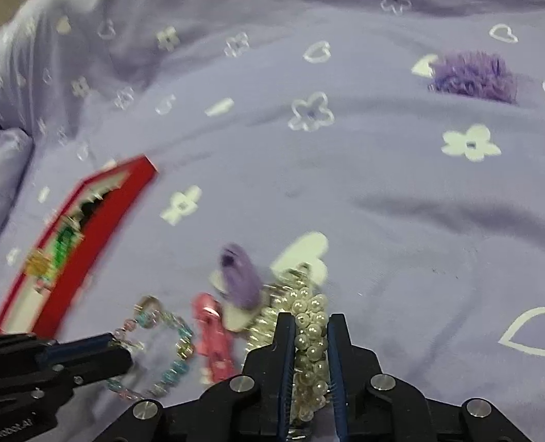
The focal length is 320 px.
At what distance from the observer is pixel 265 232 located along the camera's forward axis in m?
0.214

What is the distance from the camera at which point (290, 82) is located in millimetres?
342

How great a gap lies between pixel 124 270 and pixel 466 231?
267mm

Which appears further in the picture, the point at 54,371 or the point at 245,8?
the point at 245,8

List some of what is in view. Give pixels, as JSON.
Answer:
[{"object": "pearl bracelet", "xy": [311, 299]}]

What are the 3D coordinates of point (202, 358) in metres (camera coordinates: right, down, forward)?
(-0.042, 0.079, 0.169)

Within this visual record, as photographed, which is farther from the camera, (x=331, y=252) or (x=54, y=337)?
(x=54, y=337)

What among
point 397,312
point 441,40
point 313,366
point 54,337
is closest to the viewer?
point 313,366

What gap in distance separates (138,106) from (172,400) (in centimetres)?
50.2

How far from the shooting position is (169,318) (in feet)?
0.660

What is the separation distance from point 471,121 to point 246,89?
271 millimetres

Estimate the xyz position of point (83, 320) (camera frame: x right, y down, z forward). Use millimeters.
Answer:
(-174, 86, 242)

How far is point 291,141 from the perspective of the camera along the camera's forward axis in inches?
10.56

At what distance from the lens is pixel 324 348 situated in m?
0.108

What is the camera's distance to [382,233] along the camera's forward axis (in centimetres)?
17.3

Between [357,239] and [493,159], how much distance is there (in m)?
0.106

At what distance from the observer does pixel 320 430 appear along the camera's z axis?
114mm

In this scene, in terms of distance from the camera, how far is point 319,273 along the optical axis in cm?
17.5
